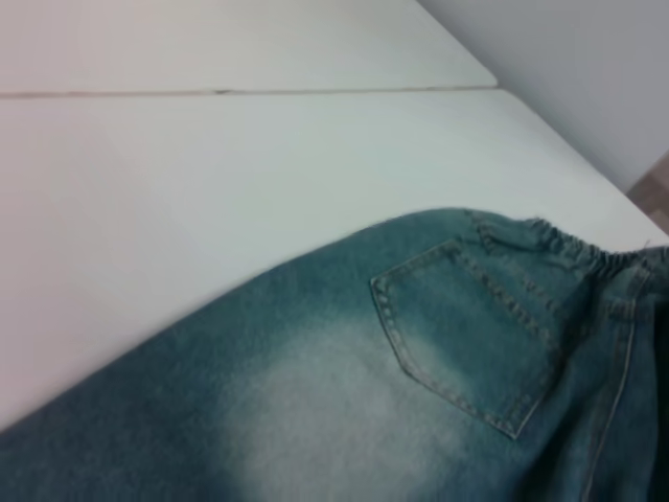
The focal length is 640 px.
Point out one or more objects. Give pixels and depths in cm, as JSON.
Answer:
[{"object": "waist", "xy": [570, 250], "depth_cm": 49.5}, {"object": "pocket", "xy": [470, 335], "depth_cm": 38.6}]

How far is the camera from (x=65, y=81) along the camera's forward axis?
0.364 meters

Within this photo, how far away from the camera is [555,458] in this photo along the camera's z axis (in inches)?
13.64

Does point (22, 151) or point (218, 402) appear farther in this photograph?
point (22, 151)

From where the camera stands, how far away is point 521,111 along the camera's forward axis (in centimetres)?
76.4

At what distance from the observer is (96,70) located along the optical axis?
387 millimetres

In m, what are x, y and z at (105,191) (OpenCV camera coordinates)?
(-0.111, -0.032, 0.320)

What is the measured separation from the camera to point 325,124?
0.491 metres

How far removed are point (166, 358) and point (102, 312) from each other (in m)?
0.034

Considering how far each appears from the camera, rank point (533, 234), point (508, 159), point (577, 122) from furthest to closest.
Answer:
point (577, 122), point (508, 159), point (533, 234)

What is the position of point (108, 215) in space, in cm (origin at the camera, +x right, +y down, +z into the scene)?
(-10.6, -1.9, 31.0)

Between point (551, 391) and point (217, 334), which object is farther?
point (551, 391)

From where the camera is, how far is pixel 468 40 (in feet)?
2.772

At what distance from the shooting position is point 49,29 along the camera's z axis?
1.279 ft

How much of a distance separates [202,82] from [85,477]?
294mm

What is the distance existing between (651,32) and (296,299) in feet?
1.955

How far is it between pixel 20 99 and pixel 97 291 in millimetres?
128

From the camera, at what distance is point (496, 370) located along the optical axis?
377 millimetres
